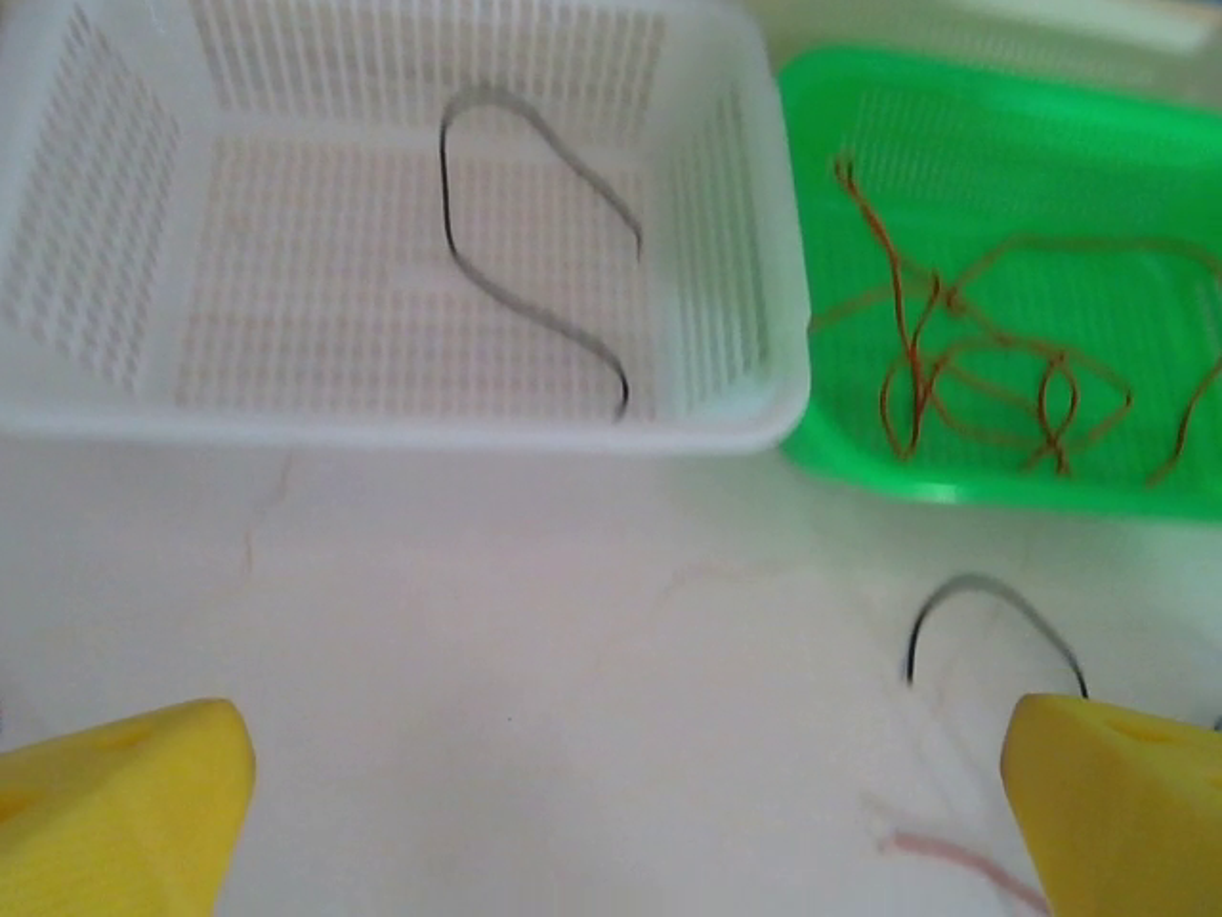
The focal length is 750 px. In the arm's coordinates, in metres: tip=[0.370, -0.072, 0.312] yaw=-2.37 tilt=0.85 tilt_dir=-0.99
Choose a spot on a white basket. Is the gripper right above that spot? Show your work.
White basket: pixel (226, 268)
Where the gripper would land: (501, 750)
Error right in the picture ≈ -0.160 m
Error up in the picture ≈ 0.247 m
Picture right, in the arm's axes = (cos(yaw), sin(yaw)) = (cos(-2.37), sin(-2.37)) = (-0.717, -0.697)
Picture up, in the arm's axes = (-sin(yaw), cos(yaw)) = (0.697, -0.717)
Move = error right * picture right + error up * picture up = -0.160 * (-0.717, -0.697) + 0.247 * (0.697, -0.717) = (0.287, -0.066) m
Target = tip + move = (0.370, -0.072) + (0.287, -0.066) = (0.657, -0.138) m
Length of the move = sqrt(0.287^2 + (-0.066)^2) = 0.294 m
Lined up (within 0.02 m)? 0.294 >= 0.02, so no
